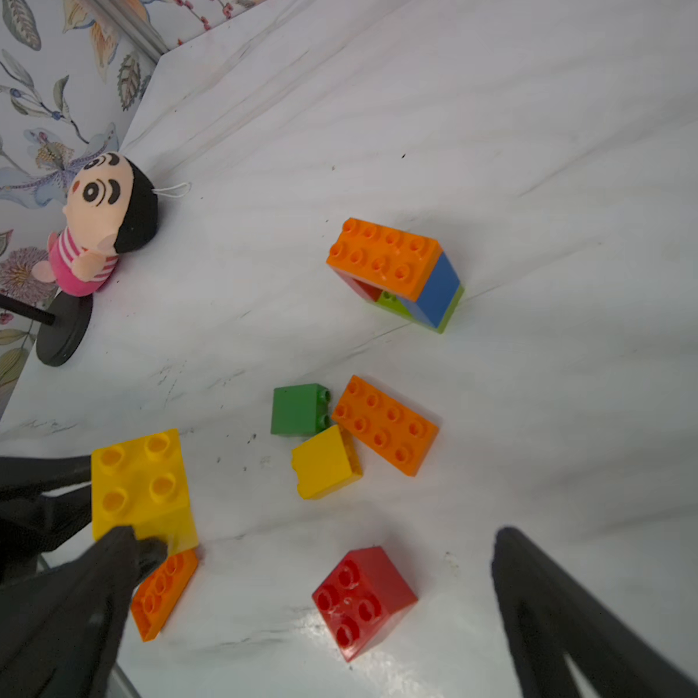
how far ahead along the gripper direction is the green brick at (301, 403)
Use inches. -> Roughly 6.3 inches ahead of the tips.
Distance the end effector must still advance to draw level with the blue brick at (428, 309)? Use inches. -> 5.6 inches or so.
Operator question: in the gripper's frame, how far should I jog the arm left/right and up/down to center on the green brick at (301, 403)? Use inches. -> To line the gripper up with the green brick at (301, 403) in its own frame, it should move 0.4 inches to the left and 2.9 inches down.
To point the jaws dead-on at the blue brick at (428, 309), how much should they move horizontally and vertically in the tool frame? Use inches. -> About 2.5 inches to the right and 0.0 inches up.
